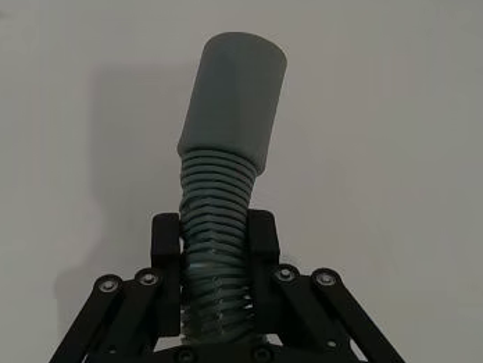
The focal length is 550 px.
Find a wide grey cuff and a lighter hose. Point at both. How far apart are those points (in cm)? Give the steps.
Wide grey cuff: at (235, 103), depth ≈ 16.9 cm
Lighter hose: at (217, 283), depth ≈ 15.6 cm
Difference across the image ≈ 5.3 cm
Depth difference = 16.9 − 15.6 = 1.3 cm
Total distance = √(difference across the image² + depth difference²) = √(5.3² + 1.3²) = 5.5 cm
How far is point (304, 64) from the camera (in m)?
0.262
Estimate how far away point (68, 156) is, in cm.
23.3
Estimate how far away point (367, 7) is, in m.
0.278
